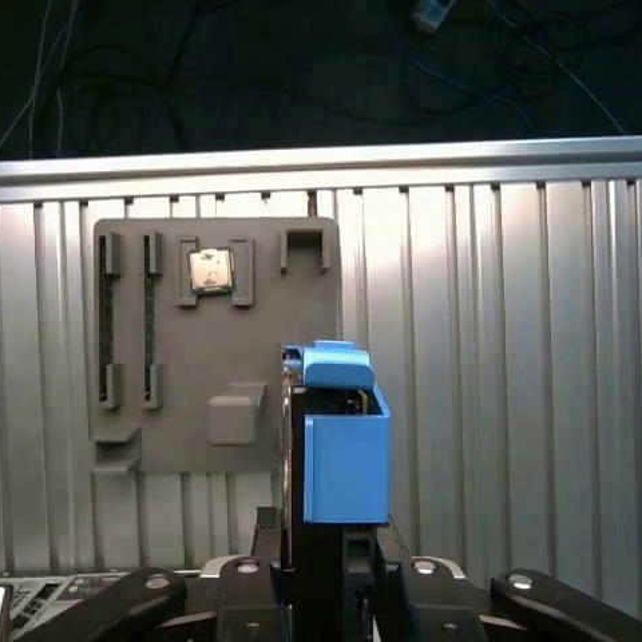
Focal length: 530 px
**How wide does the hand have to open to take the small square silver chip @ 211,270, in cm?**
3.4 centimetres

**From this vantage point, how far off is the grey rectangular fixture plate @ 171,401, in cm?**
45.3 centimetres

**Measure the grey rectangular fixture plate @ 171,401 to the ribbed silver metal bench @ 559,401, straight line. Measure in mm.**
337 millimetres

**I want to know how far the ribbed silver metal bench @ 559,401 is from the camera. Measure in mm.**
460 millimetres

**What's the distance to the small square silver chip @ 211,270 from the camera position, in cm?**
43.9 centimetres

